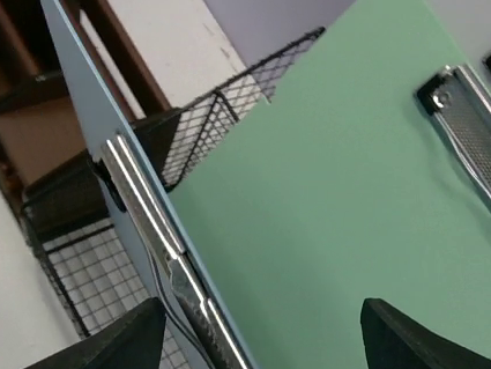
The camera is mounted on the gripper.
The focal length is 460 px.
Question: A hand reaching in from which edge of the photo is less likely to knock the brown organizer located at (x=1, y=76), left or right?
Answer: right

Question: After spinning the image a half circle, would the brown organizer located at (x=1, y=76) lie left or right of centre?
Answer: right

